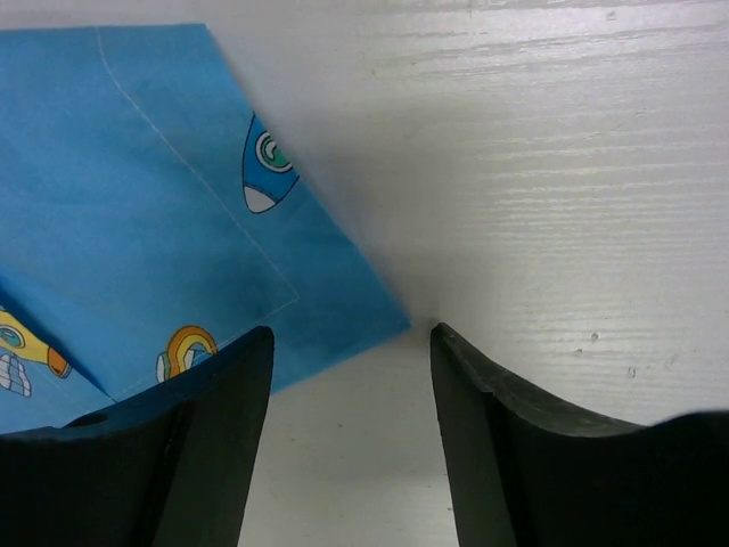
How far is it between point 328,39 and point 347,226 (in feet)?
0.171

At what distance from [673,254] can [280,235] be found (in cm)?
11.7

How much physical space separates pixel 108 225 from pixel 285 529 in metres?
0.140

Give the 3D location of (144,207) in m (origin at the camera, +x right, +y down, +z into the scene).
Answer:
(-0.071, -0.022, 0.143)

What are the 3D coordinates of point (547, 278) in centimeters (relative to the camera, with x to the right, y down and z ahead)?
(5.5, 0.1, 13.6)

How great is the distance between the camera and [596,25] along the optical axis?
11.3cm

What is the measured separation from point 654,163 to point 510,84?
0.148ft

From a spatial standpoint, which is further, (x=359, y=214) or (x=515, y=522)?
(x=359, y=214)

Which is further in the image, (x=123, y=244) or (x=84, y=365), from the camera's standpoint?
(x=84, y=365)

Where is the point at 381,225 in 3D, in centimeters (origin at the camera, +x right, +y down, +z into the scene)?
(0.4, -1.6, 13.8)

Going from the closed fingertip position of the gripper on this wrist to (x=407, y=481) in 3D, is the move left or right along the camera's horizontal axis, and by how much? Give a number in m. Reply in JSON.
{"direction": "right", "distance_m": 0.021}

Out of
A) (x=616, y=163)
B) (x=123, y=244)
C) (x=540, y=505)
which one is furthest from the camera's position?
(x=123, y=244)

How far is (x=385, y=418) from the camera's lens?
0.532 ft

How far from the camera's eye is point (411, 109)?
125 millimetres

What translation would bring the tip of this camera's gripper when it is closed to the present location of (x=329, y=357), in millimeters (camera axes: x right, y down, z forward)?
(-8, 9, 7)

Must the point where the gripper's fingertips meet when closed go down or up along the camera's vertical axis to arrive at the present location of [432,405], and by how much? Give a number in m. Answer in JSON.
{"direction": "down", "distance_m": 0.026}

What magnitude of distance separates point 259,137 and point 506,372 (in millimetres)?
94

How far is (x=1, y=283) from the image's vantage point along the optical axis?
16.2 centimetres

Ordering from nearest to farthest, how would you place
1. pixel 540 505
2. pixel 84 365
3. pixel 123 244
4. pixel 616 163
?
1. pixel 540 505
2. pixel 616 163
3. pixel 123 244
4. pixel 84 365

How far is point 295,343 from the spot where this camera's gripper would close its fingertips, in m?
0.021

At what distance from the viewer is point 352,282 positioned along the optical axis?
14.5cm

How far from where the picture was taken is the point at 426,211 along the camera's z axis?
134 mm

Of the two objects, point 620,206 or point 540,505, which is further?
point 620,206

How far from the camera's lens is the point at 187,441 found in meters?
0.079

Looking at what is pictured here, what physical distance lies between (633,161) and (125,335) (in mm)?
174

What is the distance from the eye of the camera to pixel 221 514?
0.318 ft

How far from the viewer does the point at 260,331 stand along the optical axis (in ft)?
0.462
